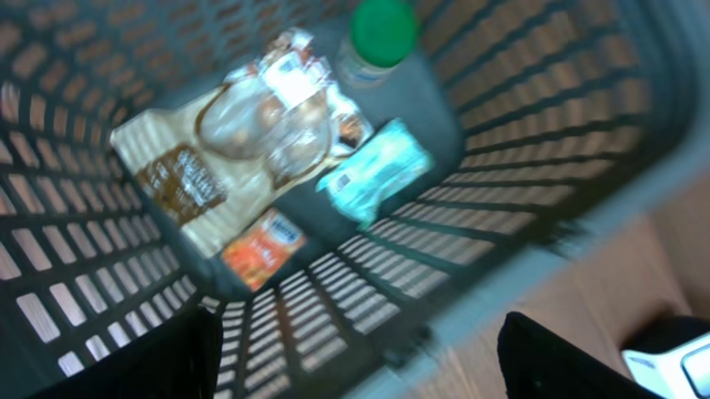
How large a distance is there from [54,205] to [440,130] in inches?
15.00

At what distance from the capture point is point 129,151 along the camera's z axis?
13.77 inches

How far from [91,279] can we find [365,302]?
175 millimetres

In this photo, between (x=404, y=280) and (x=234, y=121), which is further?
(x=234, y=121)

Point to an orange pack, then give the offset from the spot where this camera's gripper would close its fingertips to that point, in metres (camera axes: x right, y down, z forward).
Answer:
(263, 246), offset (-0.094, 0.013, 0.274)

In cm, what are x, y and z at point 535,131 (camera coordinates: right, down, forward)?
(17.1, -6.6, 34.2)

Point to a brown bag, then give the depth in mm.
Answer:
[183,183], 356 mm

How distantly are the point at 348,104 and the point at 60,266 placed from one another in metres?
0.29

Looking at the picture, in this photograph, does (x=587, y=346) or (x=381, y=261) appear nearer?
(x=381, y=261)

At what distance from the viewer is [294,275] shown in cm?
38.2

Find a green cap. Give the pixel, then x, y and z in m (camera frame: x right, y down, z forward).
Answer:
(383, 28), at (0.026, -0.167, 0.348)

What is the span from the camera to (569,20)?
27.7 centimetres

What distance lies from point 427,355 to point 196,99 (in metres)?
0.34

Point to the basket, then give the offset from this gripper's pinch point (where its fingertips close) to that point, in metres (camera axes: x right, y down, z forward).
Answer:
(533, 145), offset (0.169, -0.086, 0.245)

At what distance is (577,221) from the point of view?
19.7cm

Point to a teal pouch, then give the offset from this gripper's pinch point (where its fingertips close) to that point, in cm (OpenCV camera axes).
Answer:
[377, 171], offset (2.5, -6.7, 31.1)

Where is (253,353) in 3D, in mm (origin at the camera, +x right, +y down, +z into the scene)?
(-73, 108, 255)

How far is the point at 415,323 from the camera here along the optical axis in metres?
0.19

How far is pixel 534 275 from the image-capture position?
191 mm

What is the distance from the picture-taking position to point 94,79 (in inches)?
11.16

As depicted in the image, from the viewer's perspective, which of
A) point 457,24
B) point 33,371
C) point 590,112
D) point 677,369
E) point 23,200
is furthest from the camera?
point 677,369

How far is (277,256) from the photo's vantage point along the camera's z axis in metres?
0.37
